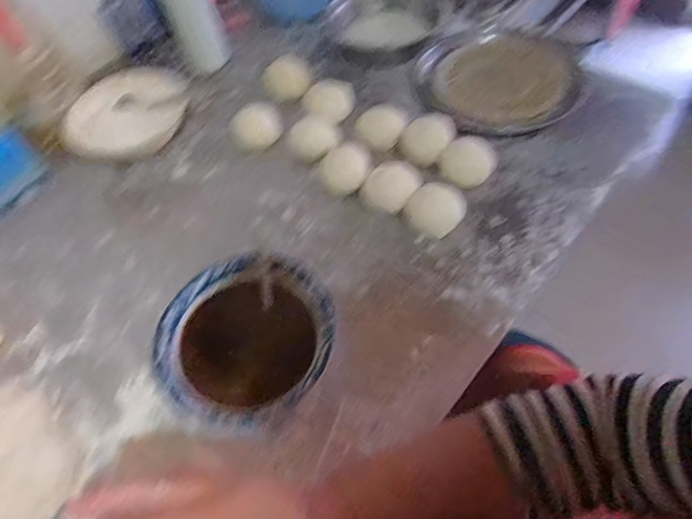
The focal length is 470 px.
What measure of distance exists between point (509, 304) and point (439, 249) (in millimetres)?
99

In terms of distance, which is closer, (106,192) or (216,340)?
(216,340)

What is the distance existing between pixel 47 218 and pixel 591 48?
2337mm

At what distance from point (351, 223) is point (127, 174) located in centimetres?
34.1

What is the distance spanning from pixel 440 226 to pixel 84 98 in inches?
21.58

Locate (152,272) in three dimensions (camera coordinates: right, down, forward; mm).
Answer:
(-234, 15, 574)

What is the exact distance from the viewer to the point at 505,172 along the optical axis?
601 millimetres

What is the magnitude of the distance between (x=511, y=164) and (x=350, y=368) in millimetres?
334

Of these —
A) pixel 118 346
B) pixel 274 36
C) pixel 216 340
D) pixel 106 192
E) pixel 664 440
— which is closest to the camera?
pixel 664 440

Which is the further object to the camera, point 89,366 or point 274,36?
point 274,36

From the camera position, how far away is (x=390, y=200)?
57.5cm

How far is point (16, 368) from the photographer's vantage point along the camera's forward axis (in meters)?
0.511

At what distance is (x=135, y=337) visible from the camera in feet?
1.750

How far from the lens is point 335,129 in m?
0.654

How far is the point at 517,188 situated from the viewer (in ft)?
1.935

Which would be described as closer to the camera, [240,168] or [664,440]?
[664,440]

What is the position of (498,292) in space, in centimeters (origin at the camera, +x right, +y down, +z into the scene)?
(17.0, 3.6, 52.6)

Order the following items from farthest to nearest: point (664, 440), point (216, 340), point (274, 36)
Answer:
point (274, 36) > point (216, 340) > point (664, 440)

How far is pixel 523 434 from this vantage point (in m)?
0.314

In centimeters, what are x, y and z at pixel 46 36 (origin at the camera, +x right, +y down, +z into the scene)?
(-43.5, -32.3, 68.8)

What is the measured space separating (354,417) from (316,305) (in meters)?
0.117

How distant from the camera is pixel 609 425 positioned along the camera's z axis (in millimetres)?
304

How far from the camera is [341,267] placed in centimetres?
55.8
